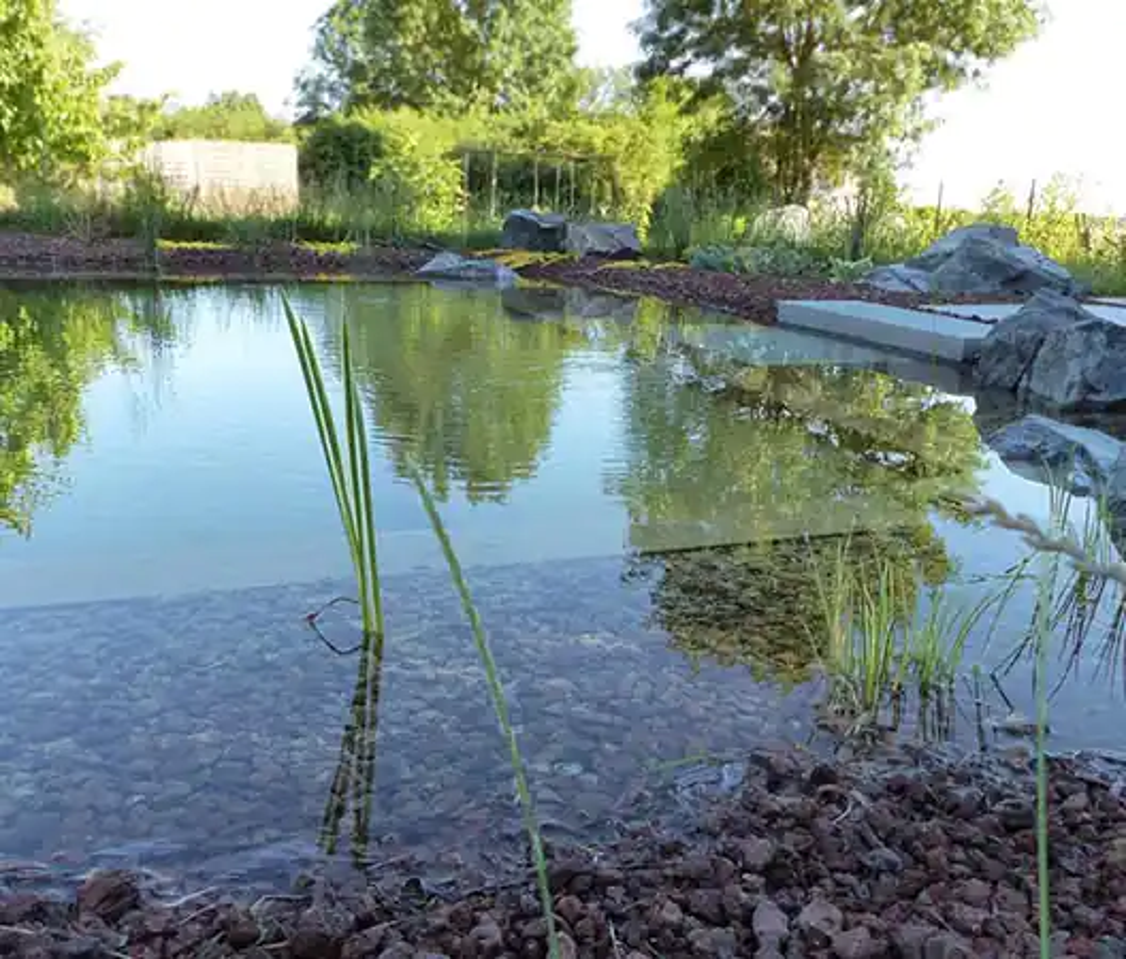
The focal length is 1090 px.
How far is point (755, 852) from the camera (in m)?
1.434
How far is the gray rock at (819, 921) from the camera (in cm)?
125.8
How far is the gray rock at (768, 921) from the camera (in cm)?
126.4
